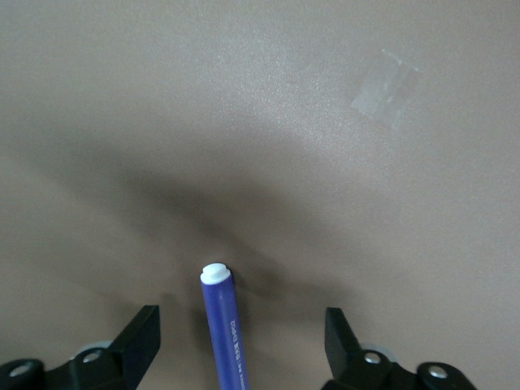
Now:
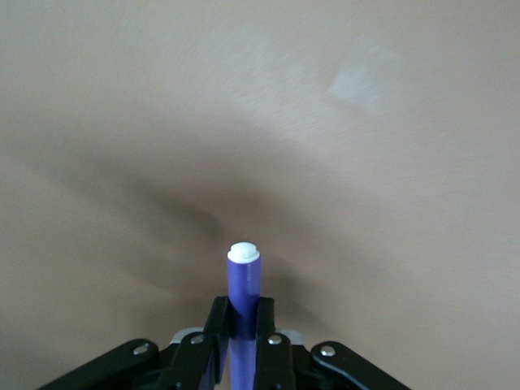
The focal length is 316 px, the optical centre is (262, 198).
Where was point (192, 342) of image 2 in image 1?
on the gripper
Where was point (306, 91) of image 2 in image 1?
[327, 104]
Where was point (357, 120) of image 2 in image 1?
[377, 136]
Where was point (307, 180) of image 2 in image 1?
[324, 195]
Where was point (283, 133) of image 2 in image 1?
[301, 147]
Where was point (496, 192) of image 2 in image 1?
out of view
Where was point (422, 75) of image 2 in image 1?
[446, 92]
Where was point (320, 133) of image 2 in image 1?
[339, 148]
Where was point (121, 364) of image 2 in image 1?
on the gripper
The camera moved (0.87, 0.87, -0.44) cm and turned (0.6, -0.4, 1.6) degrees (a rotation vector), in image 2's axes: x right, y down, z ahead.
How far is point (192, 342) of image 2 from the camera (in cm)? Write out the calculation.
Match in image 1: it moves with the camera, so can't triangulate
Estimated depth ≈ 11.6 cm
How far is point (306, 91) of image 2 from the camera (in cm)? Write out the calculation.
Match in image 1: (327, 104)
Lens distortion: small
Corrected for the turn = (327, 104) rotated by (-0.6, 0.4, -1.6) degrees = (326, 106)
Shift in x = 326 − 306 = 20 px
Pixels from centre = 326 − 262 = 64 px
Depth = (focal length × move right − pixels from centre × move ahead) ÷ shift = (316 × 0.87 − 64 × (-0.44)) ÷ 20 = (274.92 − (-28.16)) ÷ 20 = 303.08 ÷ 20 = 15.2 cm
